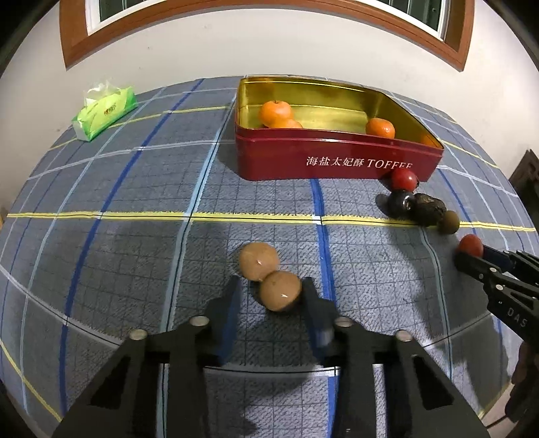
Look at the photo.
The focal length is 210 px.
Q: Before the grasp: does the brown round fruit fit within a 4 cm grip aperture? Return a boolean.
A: true
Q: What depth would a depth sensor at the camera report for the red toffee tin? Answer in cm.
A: 17.1
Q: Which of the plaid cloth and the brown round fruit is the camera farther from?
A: plaid cloth
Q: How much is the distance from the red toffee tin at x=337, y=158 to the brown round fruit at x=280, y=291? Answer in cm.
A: 12.7
